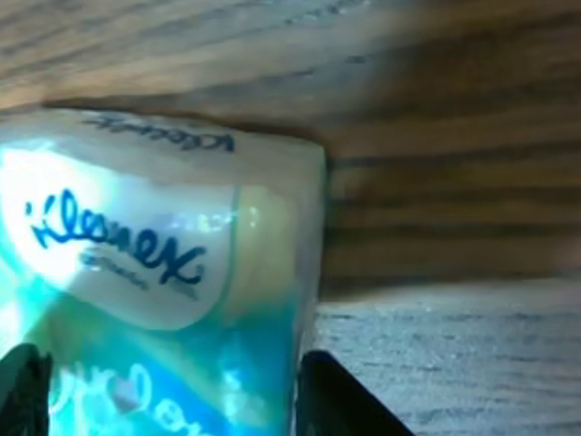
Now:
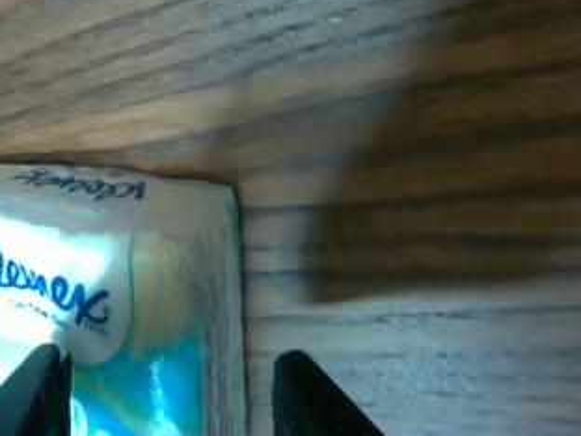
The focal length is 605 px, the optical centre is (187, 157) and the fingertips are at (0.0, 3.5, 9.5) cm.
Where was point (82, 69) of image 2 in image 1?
[147, 5]
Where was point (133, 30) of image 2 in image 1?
out of view
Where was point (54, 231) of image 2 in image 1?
[143, 181]
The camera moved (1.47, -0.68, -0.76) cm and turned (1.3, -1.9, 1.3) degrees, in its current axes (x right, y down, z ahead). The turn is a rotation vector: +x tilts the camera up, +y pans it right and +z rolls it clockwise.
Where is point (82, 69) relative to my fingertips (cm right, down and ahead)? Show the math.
Same point in image 1: (147, 5)
Lens distortion: small
Corrected for the turn = (147, 5) rotated by (-1.3, 1.9, -1.3) degrees = (164, 20)
Shift in x = 164 - 82 = 82 px
Pixels from centre = 164 - 187 = -23 px
Depth = (focal length * move right - pixels from centre * move ahead) / shift = (605 * 1.47 - (-23) * (-0.76)) / 82 = (889.35 - 17.48) / 82 = 871.87 / 82 = 10.6 cm
Right of the camera = (x - centre x) * depth / focal length = (82 - 187) * 10.6 / 605 = -1.8 cm
Down from the camera = (y - centre y) * depth / focal length = (69 - 157) * 10.6 / 605 = -1.5 cm
From the fingertips = (right, down, depth) - fingertips = (-1.8, -1.5, 10.6) - (0.0, 3.5, 9.5) = (-1.8, -5.0, 1.1) cm
Between the fingers? no
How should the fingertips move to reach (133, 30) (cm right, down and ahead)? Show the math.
Same point in image 1: out of view, so can't triangulate
Estimated depth: about 10.0 cm
Right of the camera = (x - centre x) * depth / focal length = (133 - 187) * 10.0 / 605 = -0.9 cm
Down from the camera = (y - centre y) * depth / focal length = (30 - 157) * 10.0 / 605 = -2.1 cm
From the fingertips = (right, down, depth) - fingertips = (-0.9, -2.1, 10.0) - (0.0, 3.5, 9.5) = (-0.9, -5.6, 0.5) cm
Between the fingers? no
